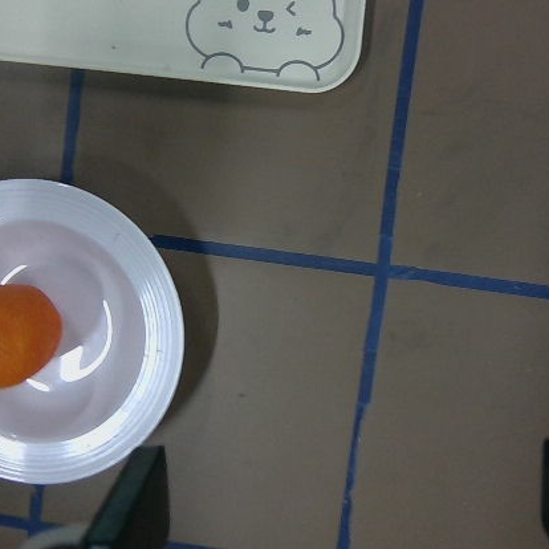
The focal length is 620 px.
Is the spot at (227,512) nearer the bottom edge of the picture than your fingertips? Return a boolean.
true
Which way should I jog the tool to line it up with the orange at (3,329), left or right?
left
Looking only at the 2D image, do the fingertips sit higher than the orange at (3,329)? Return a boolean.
false
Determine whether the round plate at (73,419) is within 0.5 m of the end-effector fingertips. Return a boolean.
true
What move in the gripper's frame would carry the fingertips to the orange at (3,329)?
left by 0.213 m / down by 0.034 m / forward by 0.247 m
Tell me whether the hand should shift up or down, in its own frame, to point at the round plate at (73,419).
down
